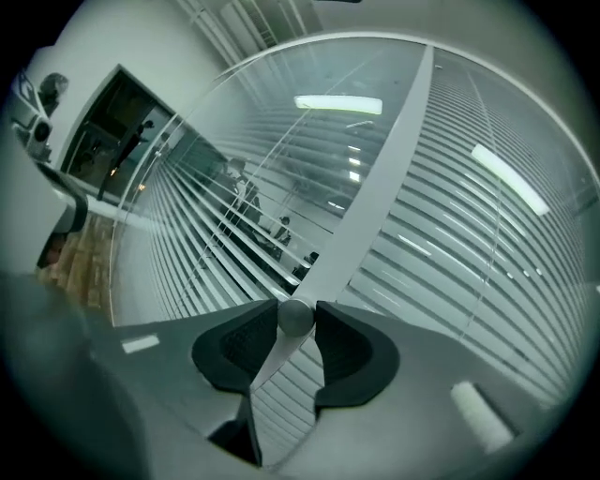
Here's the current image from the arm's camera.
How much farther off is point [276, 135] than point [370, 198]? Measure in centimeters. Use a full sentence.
The range offset of point [276, 135] beyond point [370, 198] is 11.3 centimeters.
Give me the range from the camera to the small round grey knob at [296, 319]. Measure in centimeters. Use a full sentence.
From where the picture was taken, the small round grey knob at [296, 319] is about 9.9 centimeters away.
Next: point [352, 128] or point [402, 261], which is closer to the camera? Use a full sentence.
In this photo, of point [352, 128] and point [402, 261], the one closer to the camera is point [402, 261].
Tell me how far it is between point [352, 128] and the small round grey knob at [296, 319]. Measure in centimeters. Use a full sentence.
The segment joining point [352, 128] and the small round grey knob at [296, 319] has a length of 25.4 centimeters.
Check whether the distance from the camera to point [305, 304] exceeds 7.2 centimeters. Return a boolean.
True
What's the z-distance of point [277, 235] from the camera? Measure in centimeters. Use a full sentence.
The camera is separated from point [277, 235] by 17.5 centimeters.
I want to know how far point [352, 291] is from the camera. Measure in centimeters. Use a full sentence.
Relative to the camera, point [352, 291] sits at a depth of 12.5 centimeters.
